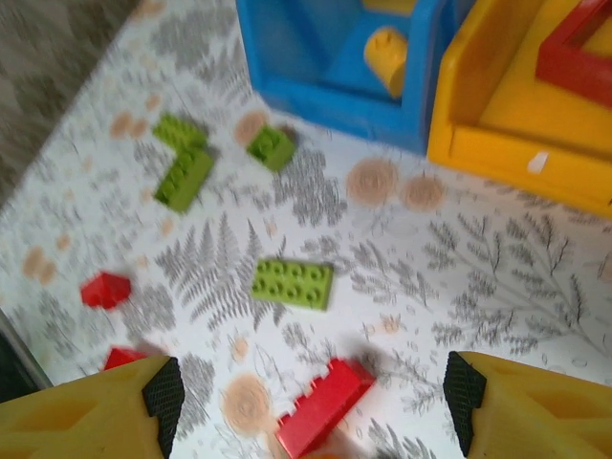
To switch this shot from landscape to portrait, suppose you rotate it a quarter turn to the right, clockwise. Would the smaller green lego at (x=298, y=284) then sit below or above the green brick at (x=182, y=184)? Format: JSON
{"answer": "below"}
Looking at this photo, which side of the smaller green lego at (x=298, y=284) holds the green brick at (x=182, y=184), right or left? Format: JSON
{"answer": "left"}
